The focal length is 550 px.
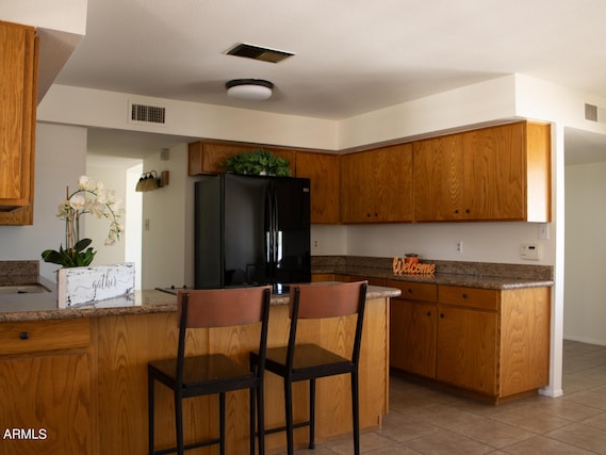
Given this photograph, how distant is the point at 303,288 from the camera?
2465 mm

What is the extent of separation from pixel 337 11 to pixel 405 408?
2.57m

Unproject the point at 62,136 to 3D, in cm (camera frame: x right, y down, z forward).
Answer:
(-187, -70, 430)

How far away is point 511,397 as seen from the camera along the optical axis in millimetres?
3910

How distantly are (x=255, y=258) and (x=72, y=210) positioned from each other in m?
2.26

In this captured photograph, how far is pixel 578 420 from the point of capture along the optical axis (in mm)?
3496

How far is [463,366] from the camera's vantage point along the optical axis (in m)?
3.95

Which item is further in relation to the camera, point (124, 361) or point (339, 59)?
point (339, 59)

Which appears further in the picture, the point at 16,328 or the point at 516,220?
the point at 516,220

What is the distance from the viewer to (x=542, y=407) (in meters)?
3.77

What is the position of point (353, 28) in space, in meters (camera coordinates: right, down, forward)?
(0.28, -1.10, 3.02)

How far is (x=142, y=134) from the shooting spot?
4630 mm

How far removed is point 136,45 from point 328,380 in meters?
2.26

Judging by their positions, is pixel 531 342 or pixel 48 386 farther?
pixel 531 342

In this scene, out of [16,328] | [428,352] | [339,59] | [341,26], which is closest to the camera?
[16,328]

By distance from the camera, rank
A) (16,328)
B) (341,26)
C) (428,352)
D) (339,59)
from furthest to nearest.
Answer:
(428,352) → (339,59) → (341,26) → (16,328)

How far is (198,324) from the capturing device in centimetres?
217

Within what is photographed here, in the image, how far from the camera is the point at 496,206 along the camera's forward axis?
410cm

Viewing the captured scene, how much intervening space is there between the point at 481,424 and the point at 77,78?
363cm

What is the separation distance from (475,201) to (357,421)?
2.21m

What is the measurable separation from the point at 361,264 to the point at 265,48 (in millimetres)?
2989

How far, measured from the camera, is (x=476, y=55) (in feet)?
11.4

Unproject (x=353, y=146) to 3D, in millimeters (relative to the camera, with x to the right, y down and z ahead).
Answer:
(480, -776, 5251)
